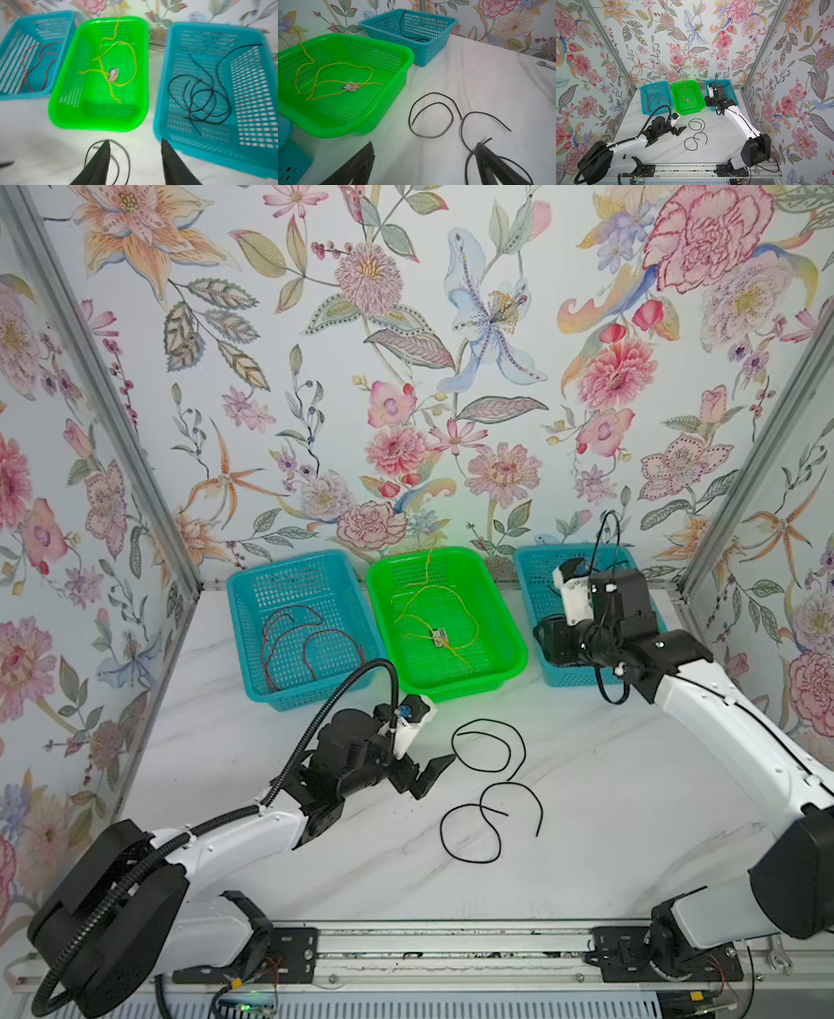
Input: How far does the TCP still need to travel forward to reach the level of the perforated blue basket at column 423, row 56 (mm)? No need to be exact.
Output: 295 mm
Input: Camera frame question: should the TCP go up or down to point at the perforated blue basket at column 423, row 56?
Output: Up
